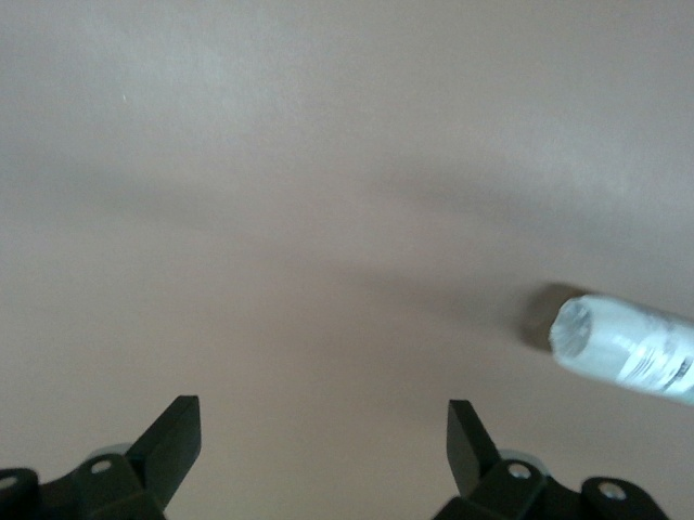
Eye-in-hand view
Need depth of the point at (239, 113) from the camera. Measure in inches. 14.6 inches
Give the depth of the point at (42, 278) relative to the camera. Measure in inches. 16.4 inches
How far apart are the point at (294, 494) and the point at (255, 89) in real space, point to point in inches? 17.7 inches
